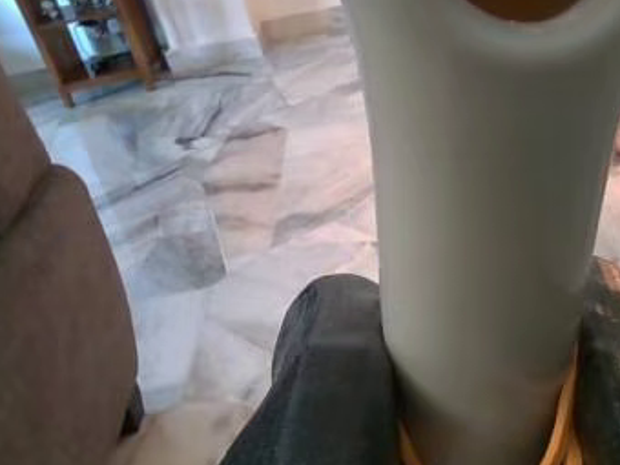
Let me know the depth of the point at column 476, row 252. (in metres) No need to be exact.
0.06 metres.
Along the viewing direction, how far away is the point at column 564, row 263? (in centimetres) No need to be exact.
7 centimetres.
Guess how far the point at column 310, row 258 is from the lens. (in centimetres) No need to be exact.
156 centimetres.
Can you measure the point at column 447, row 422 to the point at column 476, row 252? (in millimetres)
21 millimetres.
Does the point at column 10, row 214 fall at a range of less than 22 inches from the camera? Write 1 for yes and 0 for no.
0
